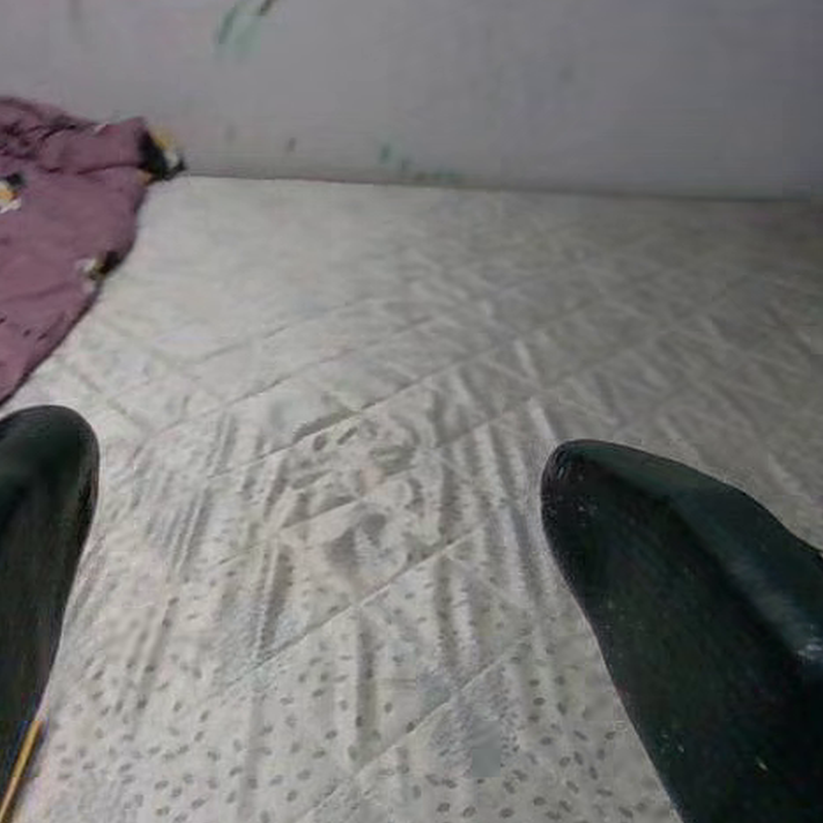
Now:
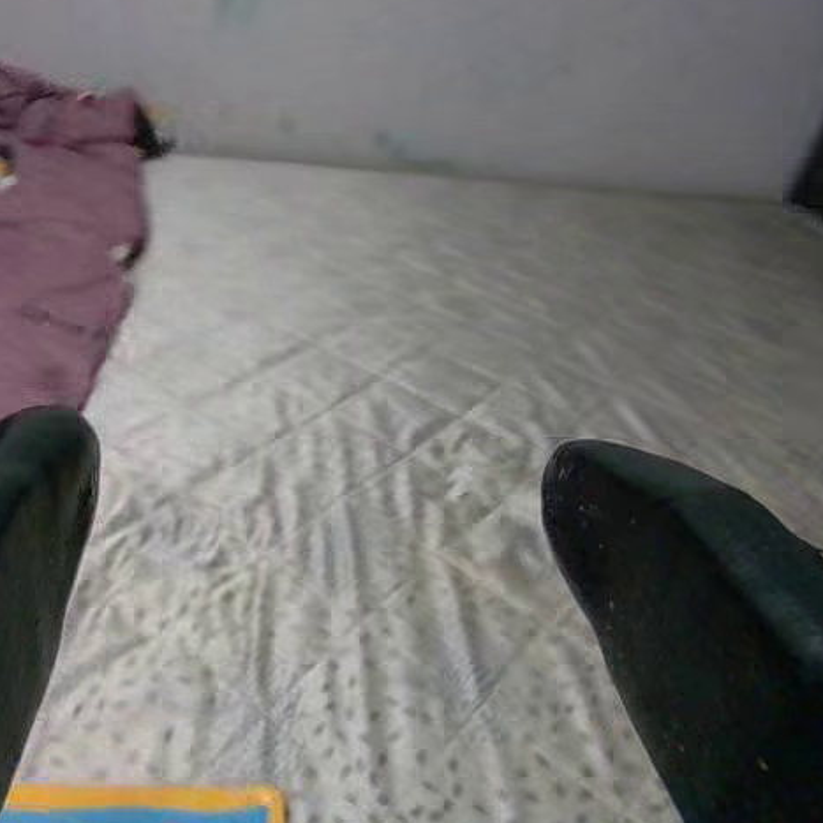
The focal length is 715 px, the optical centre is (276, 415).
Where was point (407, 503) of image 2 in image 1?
[269, 489]
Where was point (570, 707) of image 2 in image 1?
[344, 678]
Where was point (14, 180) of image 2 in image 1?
[18, 204]
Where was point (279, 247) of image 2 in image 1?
[248, 258]
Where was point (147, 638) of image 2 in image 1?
out of view
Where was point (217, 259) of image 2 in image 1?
[185, 270]
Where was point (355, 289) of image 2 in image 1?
[305, 296]
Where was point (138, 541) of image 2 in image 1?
hidden
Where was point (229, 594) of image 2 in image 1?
hidden
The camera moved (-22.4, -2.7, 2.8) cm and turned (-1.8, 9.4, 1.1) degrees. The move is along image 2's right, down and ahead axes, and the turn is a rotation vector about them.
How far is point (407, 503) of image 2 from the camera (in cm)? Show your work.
Match in image 1: (269, 489)
Lens distortion: small
Without the rotation = (269, 489) rotated by (1.8, -9.4, -1.1) degrees = (152, 469)
Disparity in x = 152 - 407 = -255 px
Pixels from centre = 152 - 276 = -124 px
Depth = (focal length * move right - pixels from centre * move ahead) / disparity = (715 * (-22.4) - (-124) * 2.8) / (-255) = (-16016 - (-347.2)) / (-255) = -15668.8 / (-255) = 61.4 cm
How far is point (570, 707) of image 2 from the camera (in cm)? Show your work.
Match in image 1: (344, 678)
Lens distortion: small
Without the rotation = (344, 678) rotated by (1.8, -9.4, -1.1) degrees = (231, 652)
Disparity in x = 231 - 570 = -339 px
Pixels from centre = 231 - 276 = -45 px
Depth = (focal length * move right - pixels from centre * move ahead) / disparity = (715 * (-22.4) - (-45) * 2.8) / (-339) = (-16016 - (-126)) / (-339) = -15890 / (-339) = 46.9 cm
